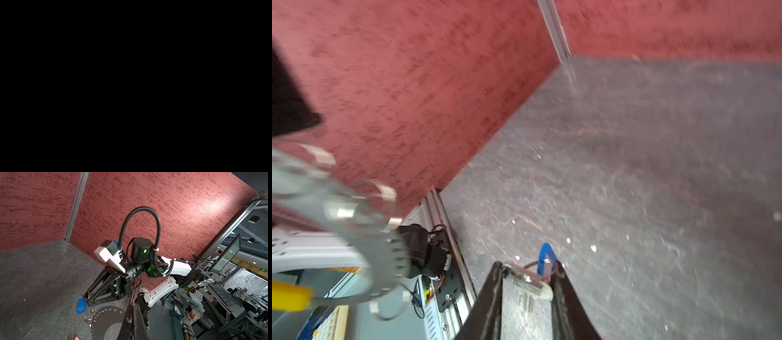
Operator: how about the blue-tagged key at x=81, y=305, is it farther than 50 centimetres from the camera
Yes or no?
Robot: no
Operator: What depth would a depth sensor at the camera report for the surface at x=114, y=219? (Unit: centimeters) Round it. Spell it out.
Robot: seventy-four centimetres
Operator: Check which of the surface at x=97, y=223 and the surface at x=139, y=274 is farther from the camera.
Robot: the surface at x=97, y=223
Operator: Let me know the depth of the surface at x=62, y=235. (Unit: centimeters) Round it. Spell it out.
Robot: eighty centimetres
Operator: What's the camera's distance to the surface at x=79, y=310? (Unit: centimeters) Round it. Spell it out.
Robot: twenty centimetres
